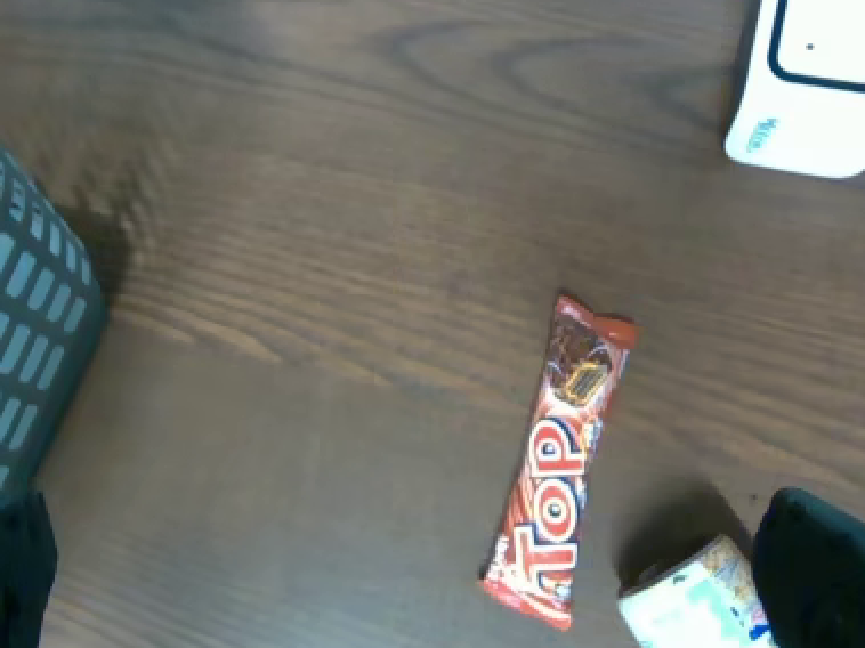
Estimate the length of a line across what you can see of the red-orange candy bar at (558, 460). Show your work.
True size ≈ 17.6 cm
Edges: (523, 613), (592, 313)
Apparent size = √((592 − 523)² + (613 − 313)²) = 308 px
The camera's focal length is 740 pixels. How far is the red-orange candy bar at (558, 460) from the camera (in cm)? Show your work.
Distance = focal length × true size / apparent size = 740 × 17.6 / 308 = 42.3 cm
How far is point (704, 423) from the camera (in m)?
0.43
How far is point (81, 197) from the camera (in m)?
0.54
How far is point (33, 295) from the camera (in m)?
0.40
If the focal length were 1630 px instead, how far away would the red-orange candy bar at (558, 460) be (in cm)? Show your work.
Distance = focal length × true size / apparent size = 1630 × 17.6 / 308 = 93.1 cm
